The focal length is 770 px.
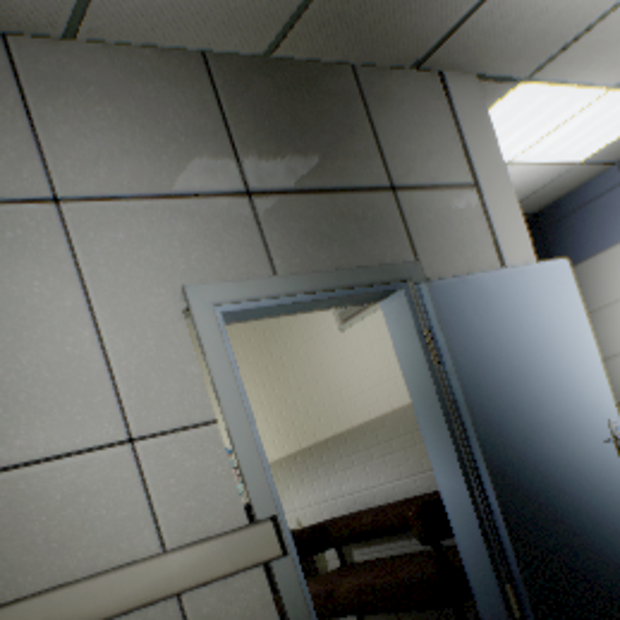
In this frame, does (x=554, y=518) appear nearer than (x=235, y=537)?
No

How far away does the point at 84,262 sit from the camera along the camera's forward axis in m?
3.17

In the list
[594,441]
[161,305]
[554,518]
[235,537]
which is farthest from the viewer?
[594,441]

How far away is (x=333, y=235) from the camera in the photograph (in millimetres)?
3964

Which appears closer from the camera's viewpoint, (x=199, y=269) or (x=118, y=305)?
(x=118, y=305)

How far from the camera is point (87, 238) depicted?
127 inches

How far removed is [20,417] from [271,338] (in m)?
3.95

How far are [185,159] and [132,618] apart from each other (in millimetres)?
2021

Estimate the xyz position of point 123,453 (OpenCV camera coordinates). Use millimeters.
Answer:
(-732, 570, 2933)

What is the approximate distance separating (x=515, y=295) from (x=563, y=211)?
13.7 feet

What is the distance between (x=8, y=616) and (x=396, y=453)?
352cm

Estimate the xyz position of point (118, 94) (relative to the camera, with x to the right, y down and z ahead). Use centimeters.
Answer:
(-82, -87, 357)

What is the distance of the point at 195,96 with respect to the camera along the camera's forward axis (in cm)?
380

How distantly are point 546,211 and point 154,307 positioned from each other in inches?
236

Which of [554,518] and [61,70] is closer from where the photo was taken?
[61,70]

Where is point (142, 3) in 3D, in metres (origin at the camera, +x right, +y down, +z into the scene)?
(-0.68, -1.18, 3.46)

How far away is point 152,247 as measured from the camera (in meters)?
3.36

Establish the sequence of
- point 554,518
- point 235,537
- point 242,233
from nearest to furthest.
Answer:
point 235,537 < point 242,233 < point 554,518

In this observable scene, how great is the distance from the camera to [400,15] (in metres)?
4.18

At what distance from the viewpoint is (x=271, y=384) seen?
22.1 feet

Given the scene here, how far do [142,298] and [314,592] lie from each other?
2.73 metres

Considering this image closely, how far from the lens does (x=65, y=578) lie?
2.63 metres

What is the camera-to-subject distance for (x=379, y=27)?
13.8 ft
